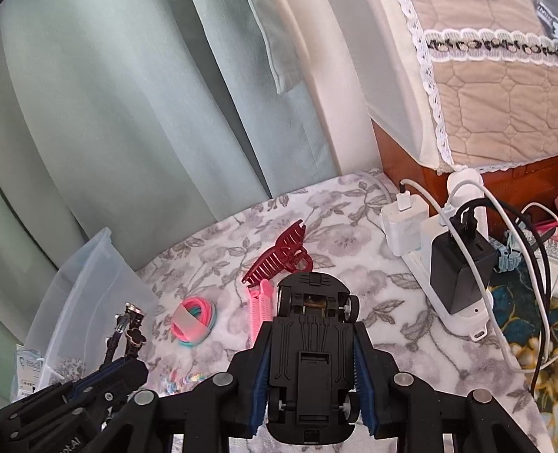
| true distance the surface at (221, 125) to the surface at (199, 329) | 11.5 in. |
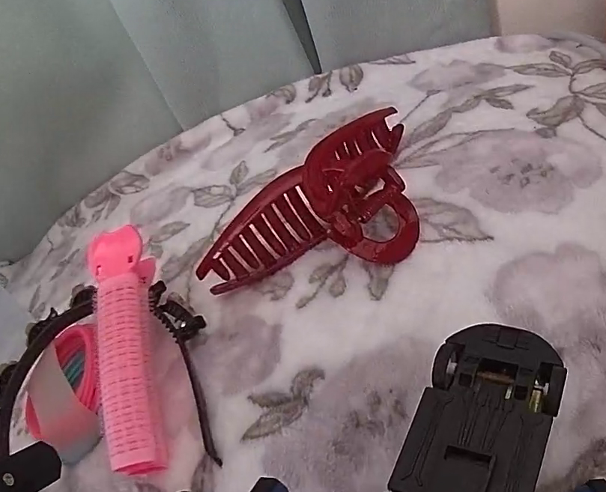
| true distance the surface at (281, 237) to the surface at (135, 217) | 6.8 in. |
